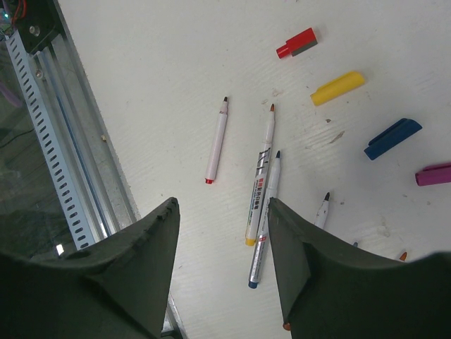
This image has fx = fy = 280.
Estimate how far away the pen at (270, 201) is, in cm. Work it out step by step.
True size ≈ 13.5 cm
Endpoints: (253, 288), (280, 152)
Apparent size = √((280 - 253)² + (288 - 152)²) = 139 px
Depth = focal length × true size / apparent size = 280 × 13.5 / 139 = 27.2 cm
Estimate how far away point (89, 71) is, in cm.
34.3
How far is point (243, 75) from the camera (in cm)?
26.5
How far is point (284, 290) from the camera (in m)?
0.108
